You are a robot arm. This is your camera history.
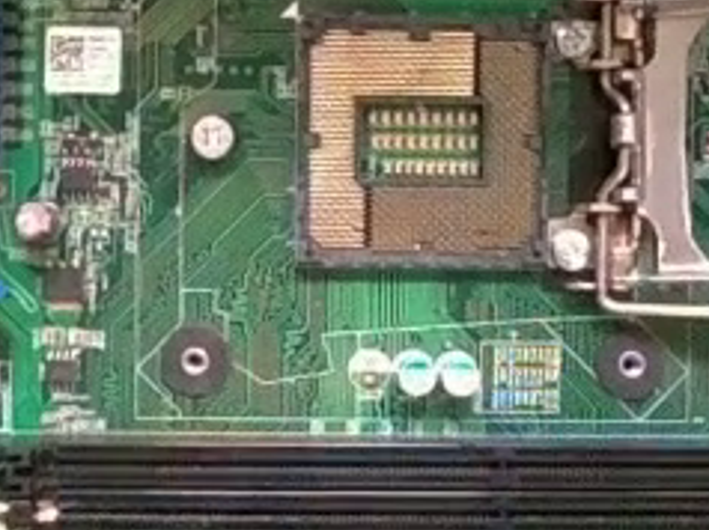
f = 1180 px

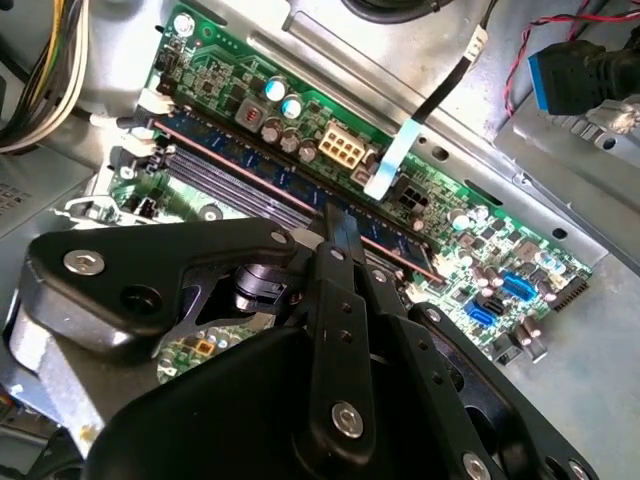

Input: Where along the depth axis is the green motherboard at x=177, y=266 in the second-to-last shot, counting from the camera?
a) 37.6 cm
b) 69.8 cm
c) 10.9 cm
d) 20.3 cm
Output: d
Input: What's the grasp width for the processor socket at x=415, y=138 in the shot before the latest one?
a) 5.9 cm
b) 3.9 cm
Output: b
